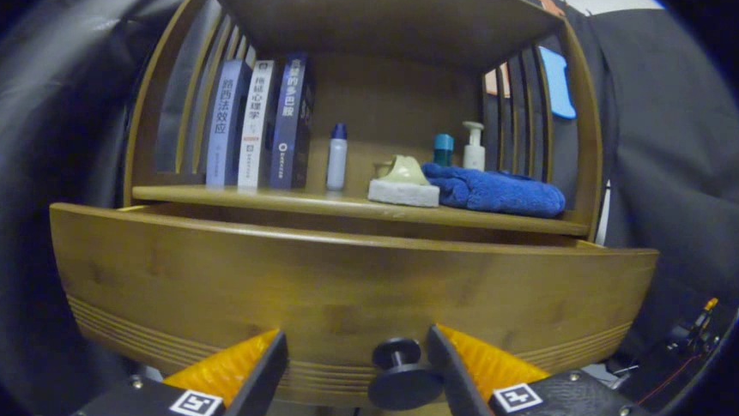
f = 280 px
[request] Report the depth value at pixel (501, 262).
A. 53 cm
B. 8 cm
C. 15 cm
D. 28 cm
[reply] C
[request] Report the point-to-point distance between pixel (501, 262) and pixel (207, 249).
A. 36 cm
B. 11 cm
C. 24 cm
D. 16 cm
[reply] D
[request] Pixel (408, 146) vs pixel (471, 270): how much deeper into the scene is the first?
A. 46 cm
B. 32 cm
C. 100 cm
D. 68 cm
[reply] A
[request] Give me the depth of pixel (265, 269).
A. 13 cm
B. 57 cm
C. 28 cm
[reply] A
